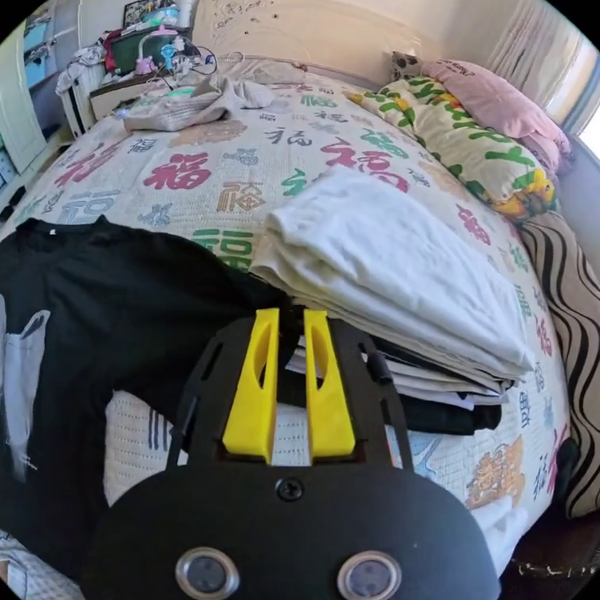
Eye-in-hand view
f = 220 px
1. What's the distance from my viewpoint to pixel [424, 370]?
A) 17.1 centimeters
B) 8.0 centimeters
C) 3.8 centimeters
A)
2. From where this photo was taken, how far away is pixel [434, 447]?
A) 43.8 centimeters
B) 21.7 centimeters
B)
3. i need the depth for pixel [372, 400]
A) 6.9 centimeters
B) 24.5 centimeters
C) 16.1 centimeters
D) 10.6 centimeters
A)
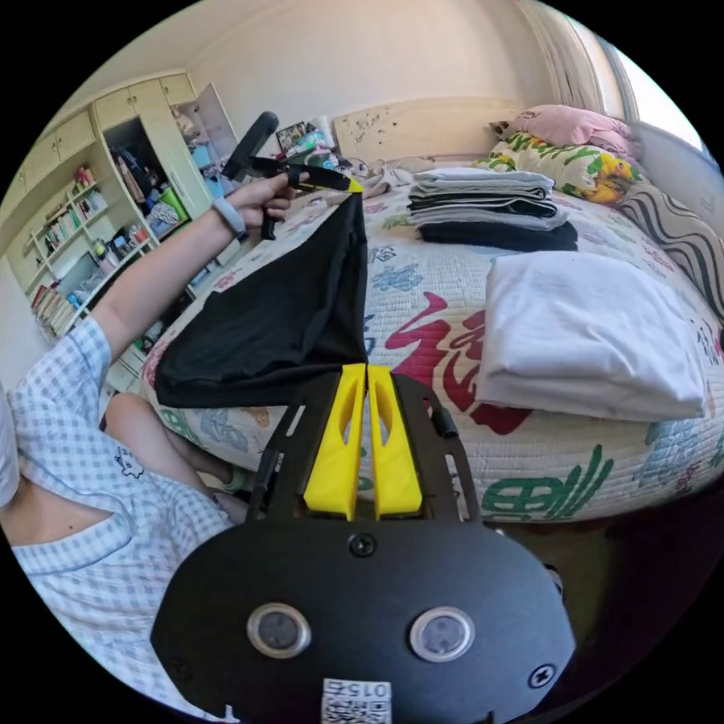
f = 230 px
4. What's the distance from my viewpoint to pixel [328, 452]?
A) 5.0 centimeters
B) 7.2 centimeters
B)
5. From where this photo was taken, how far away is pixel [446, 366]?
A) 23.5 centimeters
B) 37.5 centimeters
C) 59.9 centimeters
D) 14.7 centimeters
A)
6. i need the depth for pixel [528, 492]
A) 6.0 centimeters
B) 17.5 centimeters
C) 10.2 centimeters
B)
